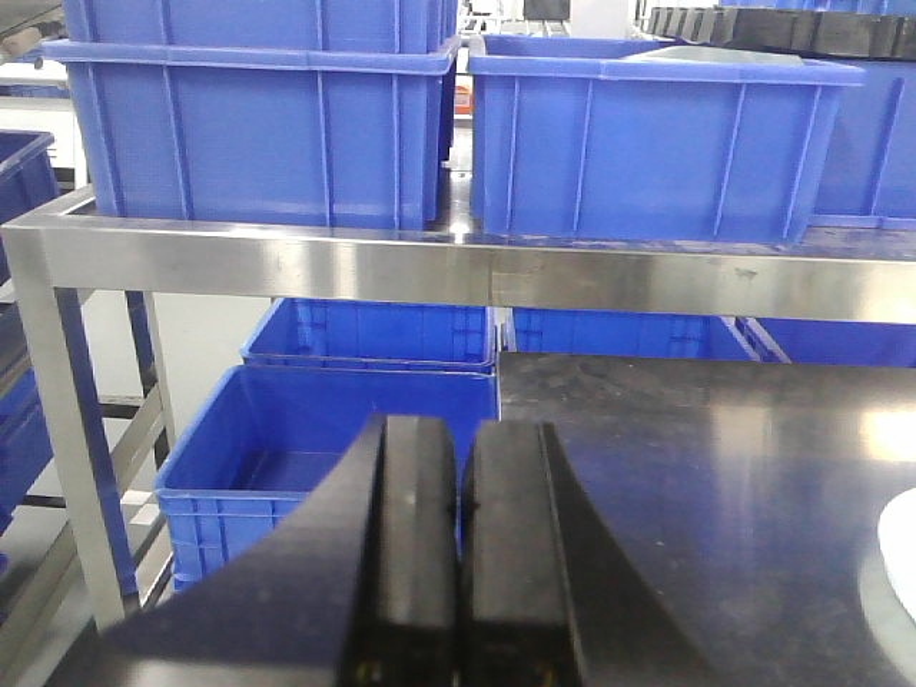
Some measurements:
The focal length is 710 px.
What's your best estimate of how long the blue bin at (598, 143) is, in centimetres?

32.1

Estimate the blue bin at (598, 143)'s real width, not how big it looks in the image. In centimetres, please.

16.1

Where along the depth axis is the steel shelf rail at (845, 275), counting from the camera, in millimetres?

623

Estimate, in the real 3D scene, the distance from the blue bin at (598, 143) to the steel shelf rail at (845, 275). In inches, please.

9.6

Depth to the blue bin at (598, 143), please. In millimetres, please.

655

